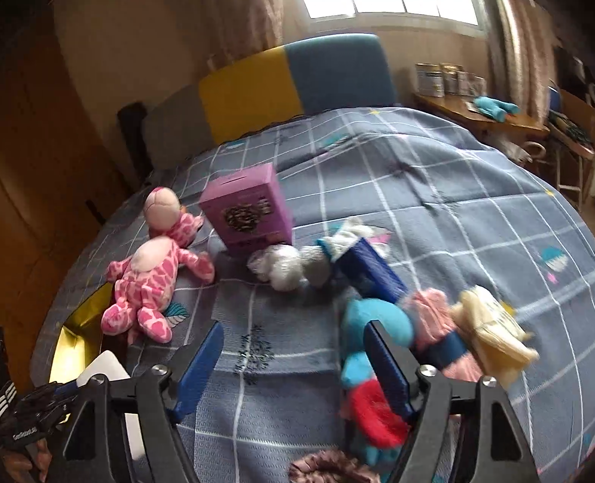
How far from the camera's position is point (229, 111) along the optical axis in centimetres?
79.5

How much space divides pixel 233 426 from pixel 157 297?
0.203m

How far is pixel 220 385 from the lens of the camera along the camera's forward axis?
211 millimetres

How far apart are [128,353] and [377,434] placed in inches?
14.60

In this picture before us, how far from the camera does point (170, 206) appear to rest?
347mm

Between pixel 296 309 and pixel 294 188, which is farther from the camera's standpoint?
pixel 294 188

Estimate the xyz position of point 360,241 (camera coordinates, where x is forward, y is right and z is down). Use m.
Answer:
(0.217, 0.059, -0.001)

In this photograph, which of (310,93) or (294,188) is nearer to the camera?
(294,188)

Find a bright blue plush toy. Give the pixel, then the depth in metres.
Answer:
(383, 308), 0.181 metres

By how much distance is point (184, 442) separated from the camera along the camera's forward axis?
0.534 ft

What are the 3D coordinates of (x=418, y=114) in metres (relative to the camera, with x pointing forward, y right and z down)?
(0.532, 0.342, -0.369)

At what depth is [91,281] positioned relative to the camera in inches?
19.41

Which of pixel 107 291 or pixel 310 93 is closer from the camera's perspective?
pixel 107 291

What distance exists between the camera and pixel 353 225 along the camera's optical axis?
0.330 metres

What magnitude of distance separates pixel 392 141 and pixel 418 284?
32.6 cm

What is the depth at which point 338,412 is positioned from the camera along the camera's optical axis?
172 mm

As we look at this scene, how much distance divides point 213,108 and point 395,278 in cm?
92.3

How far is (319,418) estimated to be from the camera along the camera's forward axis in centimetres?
17.1
